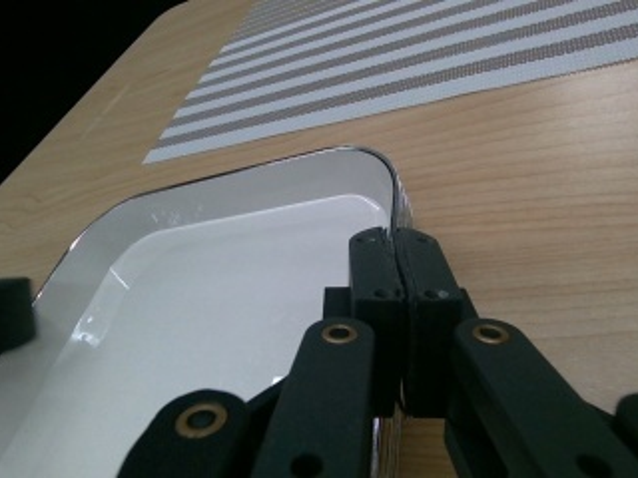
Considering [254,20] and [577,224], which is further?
[254,20]

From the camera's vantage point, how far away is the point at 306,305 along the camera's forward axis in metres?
0.152

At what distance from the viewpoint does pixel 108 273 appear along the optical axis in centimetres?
20.8

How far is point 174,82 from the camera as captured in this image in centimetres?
37.6

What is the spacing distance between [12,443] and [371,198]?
0.545 ft

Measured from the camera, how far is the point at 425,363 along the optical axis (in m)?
0.074

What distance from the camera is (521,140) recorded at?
0.164 metres

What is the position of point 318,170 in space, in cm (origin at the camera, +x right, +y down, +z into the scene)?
(0.0, -2.8, 17.7)

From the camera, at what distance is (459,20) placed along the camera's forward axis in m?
0.241

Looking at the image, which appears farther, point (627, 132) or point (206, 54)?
point (206, 54)

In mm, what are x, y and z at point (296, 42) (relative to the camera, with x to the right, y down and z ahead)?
(-16, -145, 320)

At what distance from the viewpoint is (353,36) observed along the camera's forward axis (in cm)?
28.6

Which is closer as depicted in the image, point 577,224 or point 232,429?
point 232,429

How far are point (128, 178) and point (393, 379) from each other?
264mm

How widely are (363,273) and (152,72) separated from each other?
1.348 ft

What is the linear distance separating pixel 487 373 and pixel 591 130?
135 mm

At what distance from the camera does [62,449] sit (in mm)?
157

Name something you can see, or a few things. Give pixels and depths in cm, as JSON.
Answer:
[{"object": "tray", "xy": [230, 269], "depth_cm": 18.4}]
